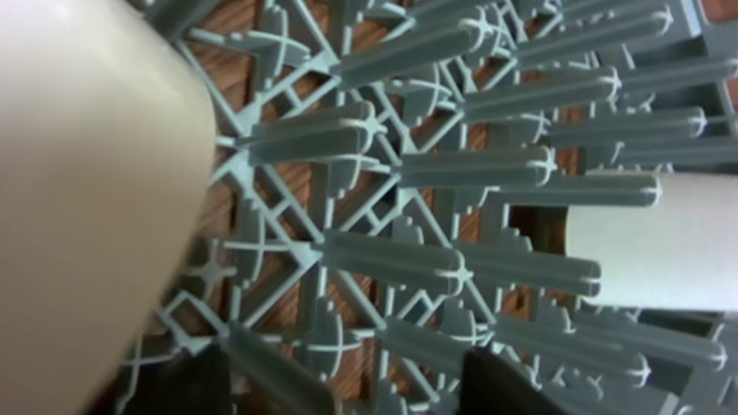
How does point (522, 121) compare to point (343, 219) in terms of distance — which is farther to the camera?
point (522, 121)

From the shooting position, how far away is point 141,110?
0.082 m

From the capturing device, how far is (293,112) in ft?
0.646

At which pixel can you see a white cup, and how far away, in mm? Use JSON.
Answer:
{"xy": [682, 249], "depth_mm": 227}

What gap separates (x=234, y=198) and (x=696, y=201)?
0.668 ft

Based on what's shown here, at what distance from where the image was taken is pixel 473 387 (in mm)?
89

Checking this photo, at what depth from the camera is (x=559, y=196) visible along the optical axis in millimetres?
243

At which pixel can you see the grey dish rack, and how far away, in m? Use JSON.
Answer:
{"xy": [439, 163], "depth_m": 0.206}

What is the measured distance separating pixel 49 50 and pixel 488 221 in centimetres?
23.7

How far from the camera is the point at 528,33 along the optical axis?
0.285m

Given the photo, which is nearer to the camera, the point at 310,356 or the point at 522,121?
the point at 310,356

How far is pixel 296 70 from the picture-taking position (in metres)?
0.196

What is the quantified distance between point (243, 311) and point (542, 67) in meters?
0.217

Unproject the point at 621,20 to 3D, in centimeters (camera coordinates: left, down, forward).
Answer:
(-11.4, -8.5, 22.4)

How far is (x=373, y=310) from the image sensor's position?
223 mm

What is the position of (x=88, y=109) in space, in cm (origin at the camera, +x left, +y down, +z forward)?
(4.4, -1.5, 7.4)

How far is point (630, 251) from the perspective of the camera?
240 millimetres

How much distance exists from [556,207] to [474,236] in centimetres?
4.5

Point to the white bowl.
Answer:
[2,150]
